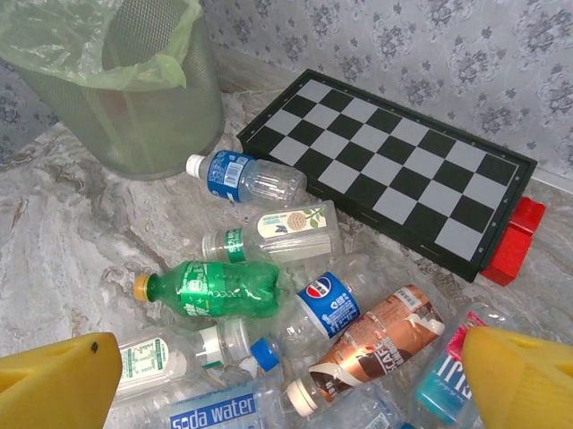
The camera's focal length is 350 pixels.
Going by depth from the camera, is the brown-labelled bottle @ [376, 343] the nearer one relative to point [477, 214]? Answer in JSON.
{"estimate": true}
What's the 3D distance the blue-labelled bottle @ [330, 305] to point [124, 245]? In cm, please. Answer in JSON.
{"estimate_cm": 28.9}
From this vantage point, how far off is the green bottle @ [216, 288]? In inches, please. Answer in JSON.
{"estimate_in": 14.3}
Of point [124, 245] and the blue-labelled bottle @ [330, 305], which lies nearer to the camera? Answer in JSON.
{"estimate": "blue-labelled bottle @ [330, 305]"}
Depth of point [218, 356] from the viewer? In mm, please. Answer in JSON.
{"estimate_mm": 345}
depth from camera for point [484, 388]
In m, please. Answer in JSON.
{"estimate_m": 0.084}
